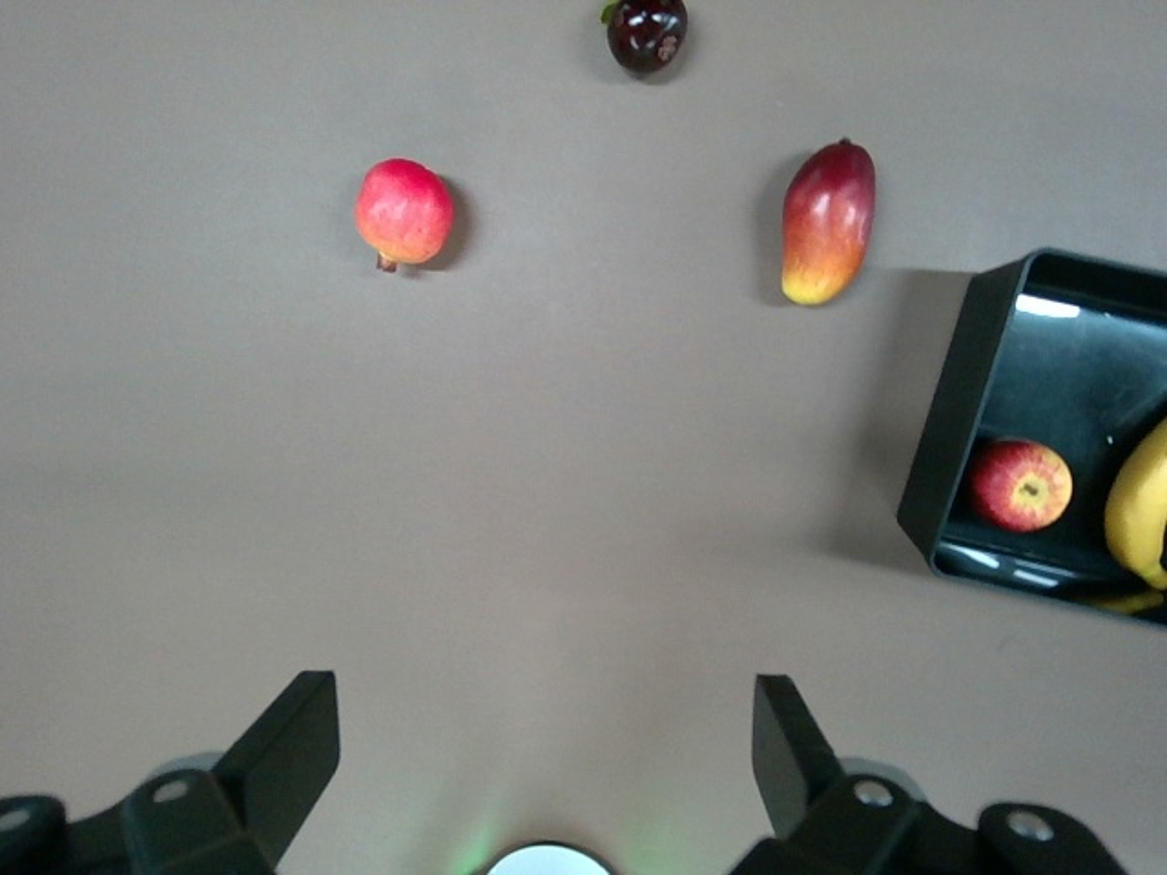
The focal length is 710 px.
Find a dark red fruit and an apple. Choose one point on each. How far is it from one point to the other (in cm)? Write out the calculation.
Dark red fruit: at (646, 28), depth ≈ 51.7 cm
Apple: at (1018, 482), depth ≈ 54.0 cm
Offset in the image plane ≈ 44.3 cm
Depth offset = 54.0 - 51.7 = 2.3 cm
Total distance = √(offset in the image plane² + depth offset²) = √(44.3² + 2.3²) = 44.4 cm
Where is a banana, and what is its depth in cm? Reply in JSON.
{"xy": [1136, 502], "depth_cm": 56.1}
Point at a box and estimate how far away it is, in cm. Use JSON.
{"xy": [1054, 363], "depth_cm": 58.2}
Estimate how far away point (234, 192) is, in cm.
61.2
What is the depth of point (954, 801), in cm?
65.8
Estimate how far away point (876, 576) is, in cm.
62.7
